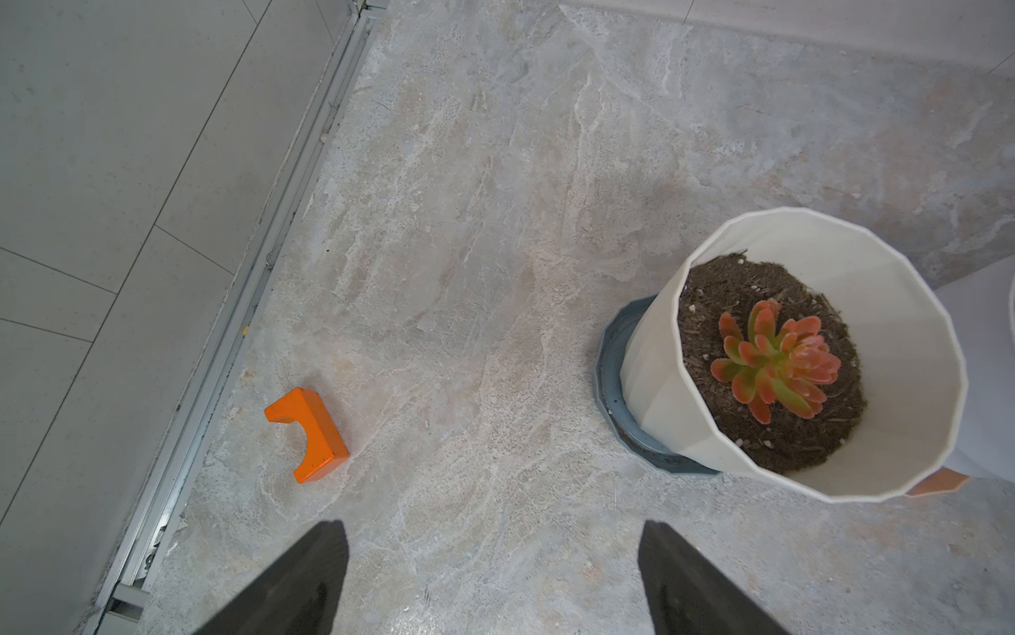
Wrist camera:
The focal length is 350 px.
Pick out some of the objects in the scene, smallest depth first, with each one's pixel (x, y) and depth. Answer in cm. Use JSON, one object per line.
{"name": "white flower pot", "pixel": [914, 379], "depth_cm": 18.1}
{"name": "succulent plant", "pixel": [787, 367], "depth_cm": 18.7}
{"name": "orange arch block", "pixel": [326, 450], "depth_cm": 25.4}
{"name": "gray plant saucer", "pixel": [609, 396], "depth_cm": 28.8}

